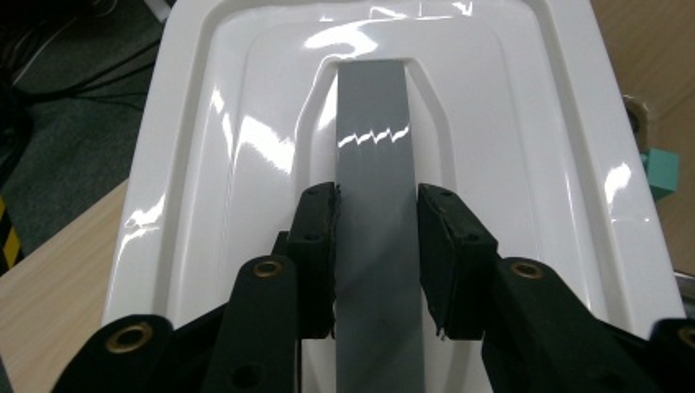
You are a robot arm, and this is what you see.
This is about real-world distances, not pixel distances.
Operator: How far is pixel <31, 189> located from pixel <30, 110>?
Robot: Somewhere around 0.346 meters.
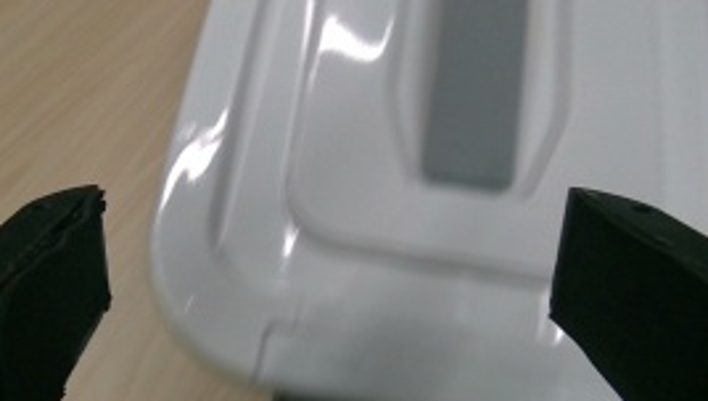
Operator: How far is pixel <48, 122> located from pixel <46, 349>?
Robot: Somewhere around 0.286 meters.
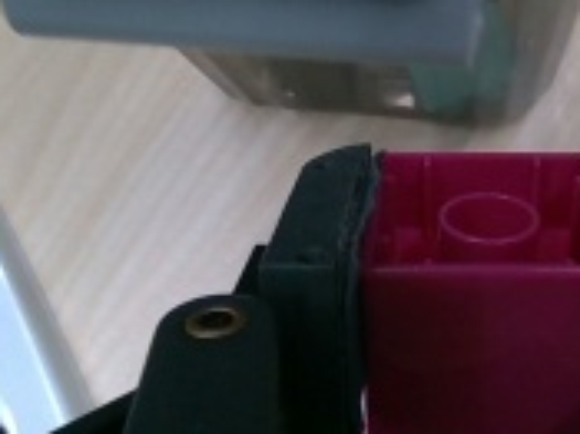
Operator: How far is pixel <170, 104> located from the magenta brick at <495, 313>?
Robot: Somewhere around 0.217 meters.
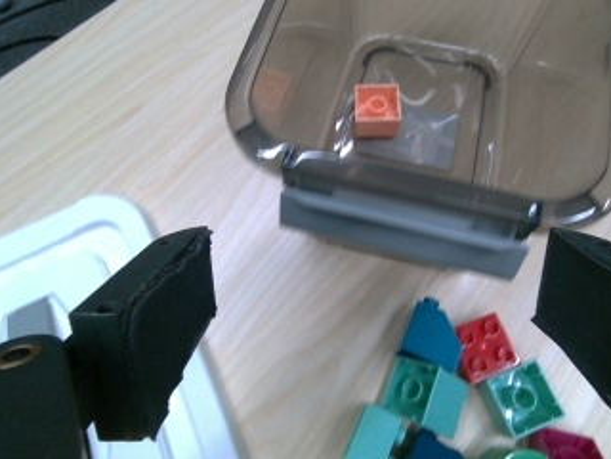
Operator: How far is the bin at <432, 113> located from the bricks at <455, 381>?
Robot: Somewhere around 0.199 meters.
